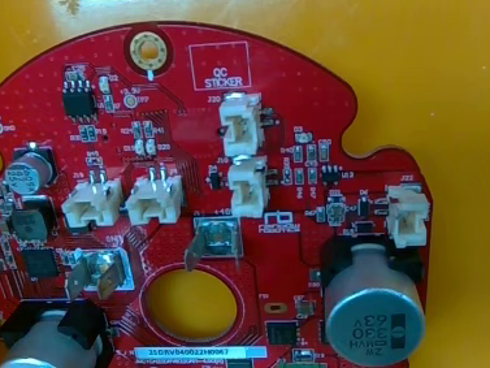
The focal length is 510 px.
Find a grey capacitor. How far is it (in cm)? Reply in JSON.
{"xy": [367, 311], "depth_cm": 8.1}
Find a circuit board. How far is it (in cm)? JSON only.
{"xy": [126, 115], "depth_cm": 8.6}
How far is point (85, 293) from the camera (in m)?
0.103
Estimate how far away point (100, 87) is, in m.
0.084
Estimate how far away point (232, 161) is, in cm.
8.8
